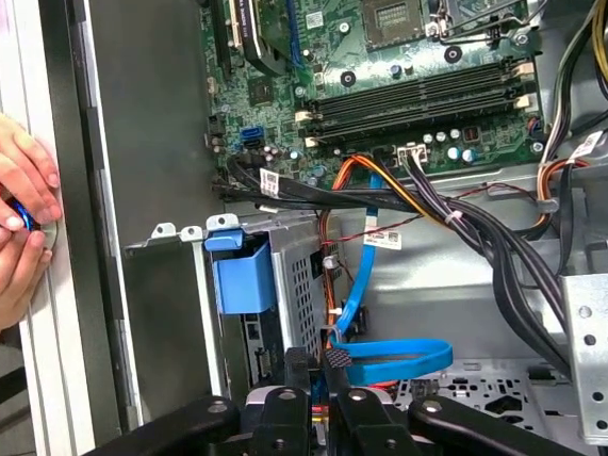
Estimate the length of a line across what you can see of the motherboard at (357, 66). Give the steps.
Physical size ≈ 24.6 cm
Opposite edges: (207, 66), (533, 66)
Size in pixels = 533 − 207 = 326 px
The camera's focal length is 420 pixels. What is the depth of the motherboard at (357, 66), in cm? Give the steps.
Distance = focal length × physical size ÷ size in pixels = 420 × 24.6 ÷ 326 = 31.7 cm
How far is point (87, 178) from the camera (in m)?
0.21
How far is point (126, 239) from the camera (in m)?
0.22
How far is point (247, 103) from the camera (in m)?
0.35
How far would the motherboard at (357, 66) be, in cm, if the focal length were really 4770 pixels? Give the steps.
Distance = focal length × physical size ÷ size in pixels = 4770 × 24.6 ÷ 326 = 359.9 cm
